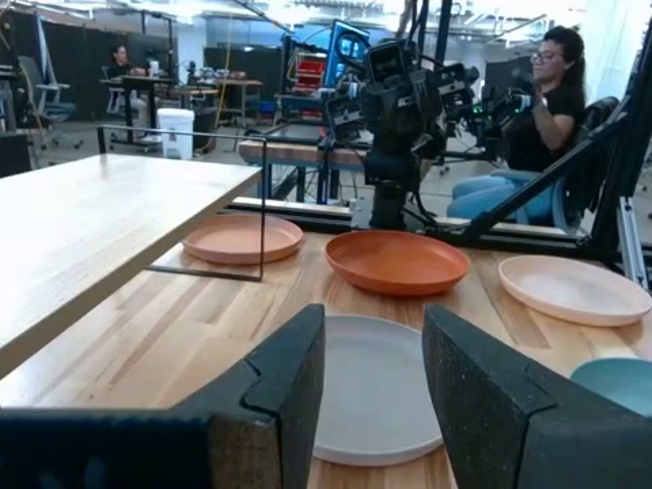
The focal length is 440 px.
how much distance between gripper fingers and the grey plate near 371,387
A rough figure will do. Don't use digits. Answer: Twenty-nine centimetres
